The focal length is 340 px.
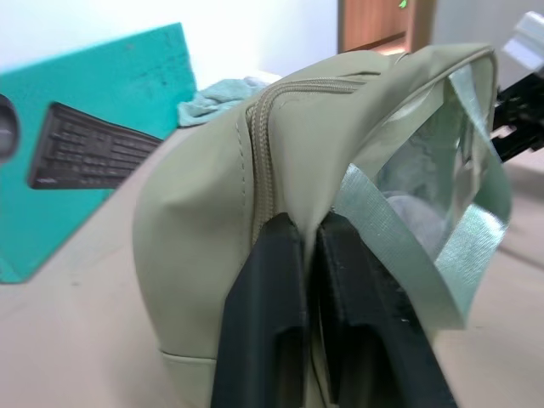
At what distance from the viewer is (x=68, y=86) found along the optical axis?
1.126ft

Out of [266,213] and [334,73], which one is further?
[334,73]

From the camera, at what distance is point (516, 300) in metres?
0.221

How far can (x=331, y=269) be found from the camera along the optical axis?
6.6cm

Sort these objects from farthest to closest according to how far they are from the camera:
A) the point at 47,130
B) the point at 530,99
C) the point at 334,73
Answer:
the point at 47,130 → the point at 530,99 → the point at 334,73

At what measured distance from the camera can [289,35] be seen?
0.969m

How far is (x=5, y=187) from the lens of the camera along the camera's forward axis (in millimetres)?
268

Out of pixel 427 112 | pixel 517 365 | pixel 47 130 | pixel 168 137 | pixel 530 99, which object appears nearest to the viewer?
pixel 427 112

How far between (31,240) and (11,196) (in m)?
0.042

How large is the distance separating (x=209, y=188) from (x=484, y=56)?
0.592ft

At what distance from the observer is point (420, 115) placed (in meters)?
0.150

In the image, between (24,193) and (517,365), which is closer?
(517,365)

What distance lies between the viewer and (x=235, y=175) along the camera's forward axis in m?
0.101

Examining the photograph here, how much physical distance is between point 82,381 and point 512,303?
0.283 m

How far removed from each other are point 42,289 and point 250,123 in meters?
0.271

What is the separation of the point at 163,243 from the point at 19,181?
0.830 feet

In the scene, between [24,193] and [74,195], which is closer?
[24,193]

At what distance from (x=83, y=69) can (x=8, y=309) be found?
0.259m

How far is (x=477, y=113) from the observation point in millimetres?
188

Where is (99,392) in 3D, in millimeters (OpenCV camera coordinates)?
(-103, 113, 195)

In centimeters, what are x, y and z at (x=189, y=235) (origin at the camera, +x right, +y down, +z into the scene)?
(-2.7, 1.0, 10.6)

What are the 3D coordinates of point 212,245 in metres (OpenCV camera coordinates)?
(-0.019, 0.013, 0.107)

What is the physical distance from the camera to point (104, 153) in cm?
39.0
